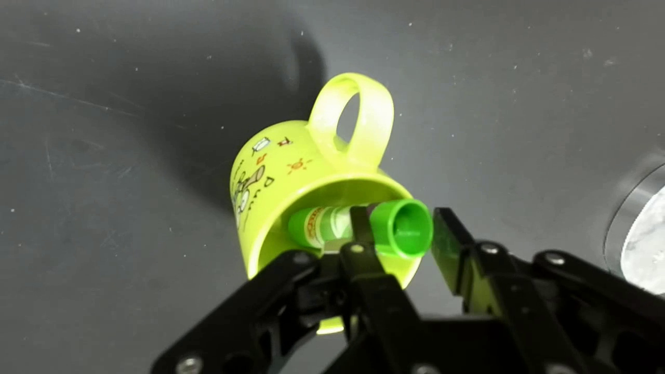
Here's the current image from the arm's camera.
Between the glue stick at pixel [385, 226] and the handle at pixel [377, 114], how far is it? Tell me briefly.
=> Just about 0.054 m.
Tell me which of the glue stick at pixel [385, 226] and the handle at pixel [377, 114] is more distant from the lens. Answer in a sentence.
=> That would be the handle.
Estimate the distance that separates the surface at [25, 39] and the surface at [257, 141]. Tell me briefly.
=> roughly 0.118 m
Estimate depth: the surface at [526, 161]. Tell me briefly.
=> Somewhere near 0.323 m.
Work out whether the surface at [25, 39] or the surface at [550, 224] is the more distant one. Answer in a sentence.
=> The more distant is the surface at [550, 224].
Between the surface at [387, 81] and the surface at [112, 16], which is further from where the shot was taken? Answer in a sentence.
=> The surface at [387, 81] is deeper.
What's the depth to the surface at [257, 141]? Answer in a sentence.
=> I'd estimate 0.224 m.
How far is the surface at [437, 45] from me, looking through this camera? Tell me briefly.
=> 0.254 m from the camera.
